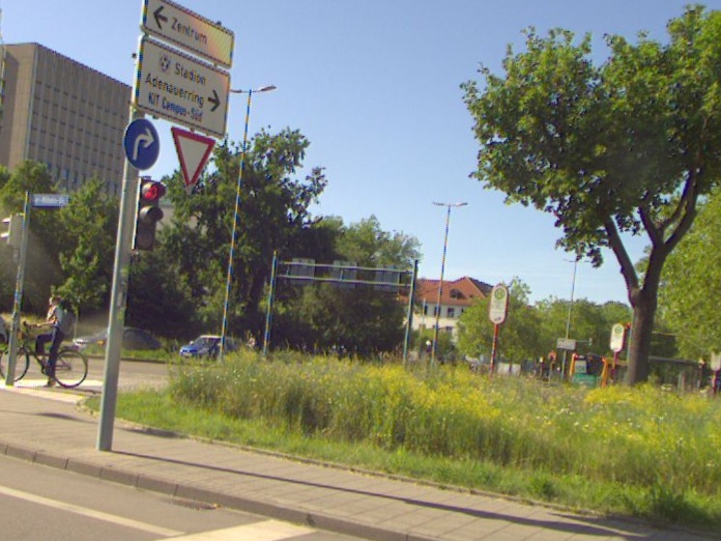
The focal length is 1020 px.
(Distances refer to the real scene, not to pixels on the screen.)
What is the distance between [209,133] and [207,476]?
424 centimetres

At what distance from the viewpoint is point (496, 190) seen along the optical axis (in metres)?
28.2

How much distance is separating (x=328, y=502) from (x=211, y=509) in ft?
4.05

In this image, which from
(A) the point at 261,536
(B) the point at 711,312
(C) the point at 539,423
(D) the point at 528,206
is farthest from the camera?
(B) the point at 711,312

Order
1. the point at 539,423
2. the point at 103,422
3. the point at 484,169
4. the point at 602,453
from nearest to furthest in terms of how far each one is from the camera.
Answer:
the point at 602,453
the point at 103,422
the point at 539,423
the point at 484,169

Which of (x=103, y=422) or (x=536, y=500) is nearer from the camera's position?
(x=536, y=500)

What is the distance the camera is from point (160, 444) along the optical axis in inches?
511

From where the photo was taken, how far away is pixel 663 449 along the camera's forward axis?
43.7 feet

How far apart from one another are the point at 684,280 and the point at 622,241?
29557mm

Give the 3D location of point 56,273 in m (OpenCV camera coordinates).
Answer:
(-20.40, 0.08, 66.78)

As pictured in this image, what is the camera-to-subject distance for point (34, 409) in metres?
15.5

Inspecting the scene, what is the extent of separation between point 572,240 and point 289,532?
18.5 metres

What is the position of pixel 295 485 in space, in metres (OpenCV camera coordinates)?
(-0.72, 2.26, 11.01)

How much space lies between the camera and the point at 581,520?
1107 centimetres

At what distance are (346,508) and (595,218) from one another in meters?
17.5

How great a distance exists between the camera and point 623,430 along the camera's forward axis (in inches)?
586

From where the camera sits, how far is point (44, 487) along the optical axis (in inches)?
372

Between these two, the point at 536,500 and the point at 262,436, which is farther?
the point at 262,436

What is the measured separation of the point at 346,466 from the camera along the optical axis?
41.5ft

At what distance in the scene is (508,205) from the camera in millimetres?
29645

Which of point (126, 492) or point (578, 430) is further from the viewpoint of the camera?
point (578, 430)

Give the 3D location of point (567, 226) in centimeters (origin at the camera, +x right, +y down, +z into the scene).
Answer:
(518, -102, 2732)

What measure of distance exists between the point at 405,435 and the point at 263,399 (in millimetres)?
2273
